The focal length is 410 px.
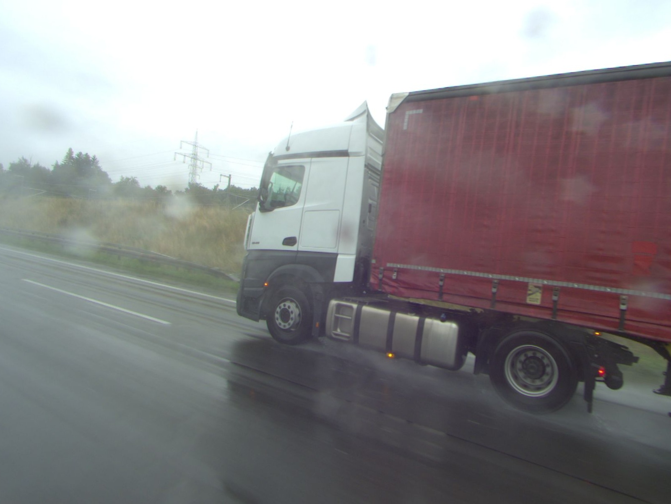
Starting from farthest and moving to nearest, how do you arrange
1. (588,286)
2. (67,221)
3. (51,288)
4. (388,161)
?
(67,221) > (51,288) > (388,161) > (588,286)

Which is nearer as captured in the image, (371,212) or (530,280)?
(530,280)

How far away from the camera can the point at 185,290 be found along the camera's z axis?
13.3 metres

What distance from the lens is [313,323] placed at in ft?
21.8

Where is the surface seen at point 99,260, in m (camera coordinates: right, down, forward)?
(-11.89, 0.43, 21.35)

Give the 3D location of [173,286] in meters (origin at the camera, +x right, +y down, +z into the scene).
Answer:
(-5.40, 1.12, 14.01)

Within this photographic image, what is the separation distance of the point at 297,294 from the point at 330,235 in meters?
1.11

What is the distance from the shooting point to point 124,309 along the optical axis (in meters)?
8.40

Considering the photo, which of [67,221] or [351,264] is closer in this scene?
[351,264]

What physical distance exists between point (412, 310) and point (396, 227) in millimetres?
1207

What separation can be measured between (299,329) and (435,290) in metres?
2.47

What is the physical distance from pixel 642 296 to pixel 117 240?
3038 centimetres

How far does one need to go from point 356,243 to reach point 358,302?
87 cm

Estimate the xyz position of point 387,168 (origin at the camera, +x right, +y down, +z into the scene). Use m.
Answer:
(0.79, -1.21, 6.23)

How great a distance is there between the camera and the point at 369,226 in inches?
247

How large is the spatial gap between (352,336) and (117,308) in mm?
5065

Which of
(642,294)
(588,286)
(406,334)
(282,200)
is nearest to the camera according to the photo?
(642,294)

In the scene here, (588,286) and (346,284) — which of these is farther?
(346,284)

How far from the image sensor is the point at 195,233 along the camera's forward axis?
2812cm

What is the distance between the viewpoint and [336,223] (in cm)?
661

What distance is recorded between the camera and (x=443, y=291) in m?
5.48

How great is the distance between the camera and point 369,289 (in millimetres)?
6210

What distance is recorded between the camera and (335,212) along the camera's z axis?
665 cm
